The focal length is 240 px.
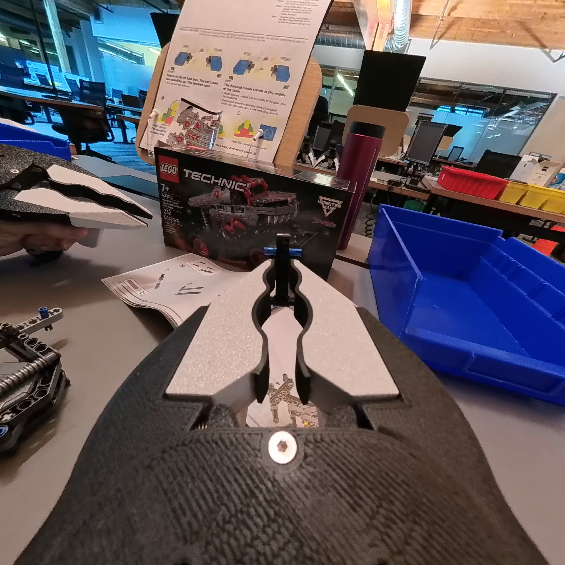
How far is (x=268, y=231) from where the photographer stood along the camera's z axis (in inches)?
12.50

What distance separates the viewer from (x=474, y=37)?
182.79 inches

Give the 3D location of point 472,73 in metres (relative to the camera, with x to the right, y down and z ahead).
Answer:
(3.952, -4.343, 4.924)

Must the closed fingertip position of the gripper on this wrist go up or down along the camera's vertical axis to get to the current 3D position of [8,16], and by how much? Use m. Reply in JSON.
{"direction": "up", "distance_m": 4.413}

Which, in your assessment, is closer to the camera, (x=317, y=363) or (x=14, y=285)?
(x=317, y=363)

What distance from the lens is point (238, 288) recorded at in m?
0.105

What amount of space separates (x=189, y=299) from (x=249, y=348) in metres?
0.174

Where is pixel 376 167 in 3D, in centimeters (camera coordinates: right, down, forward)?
(130.5, -158.5, 327.9)

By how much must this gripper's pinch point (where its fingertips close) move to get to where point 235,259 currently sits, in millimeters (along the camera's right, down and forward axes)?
(-70, -21, 202)

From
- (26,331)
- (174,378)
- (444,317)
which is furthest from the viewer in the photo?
(444,317)

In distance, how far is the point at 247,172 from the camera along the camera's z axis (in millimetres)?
288

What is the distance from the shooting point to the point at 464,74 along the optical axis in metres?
4.970

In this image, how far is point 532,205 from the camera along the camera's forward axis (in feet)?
4.227

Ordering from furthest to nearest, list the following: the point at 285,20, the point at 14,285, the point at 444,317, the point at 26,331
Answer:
1. the point at 285,20
2. the point at 444,317
3. the point at 14,285
4. the point at 26,331

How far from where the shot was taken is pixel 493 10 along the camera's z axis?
4.084 metres

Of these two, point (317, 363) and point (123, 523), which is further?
point (317, 363)

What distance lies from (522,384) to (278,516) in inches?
11.25

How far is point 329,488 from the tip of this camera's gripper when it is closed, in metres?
0.121

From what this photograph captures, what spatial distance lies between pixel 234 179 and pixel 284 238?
0.191m

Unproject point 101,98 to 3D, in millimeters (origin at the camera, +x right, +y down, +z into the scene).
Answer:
(-2338, -2384, 3070)

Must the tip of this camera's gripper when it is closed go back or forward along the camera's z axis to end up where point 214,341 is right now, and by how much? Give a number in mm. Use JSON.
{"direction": "back", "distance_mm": 74}

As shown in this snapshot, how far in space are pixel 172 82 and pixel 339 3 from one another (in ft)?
22.215

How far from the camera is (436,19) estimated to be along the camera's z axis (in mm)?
4478

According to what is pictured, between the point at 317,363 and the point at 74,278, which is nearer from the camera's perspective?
the point at 317,363

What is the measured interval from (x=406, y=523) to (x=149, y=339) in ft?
0.779

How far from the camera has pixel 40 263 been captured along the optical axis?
0.294 meters

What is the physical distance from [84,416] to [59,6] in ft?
26.826
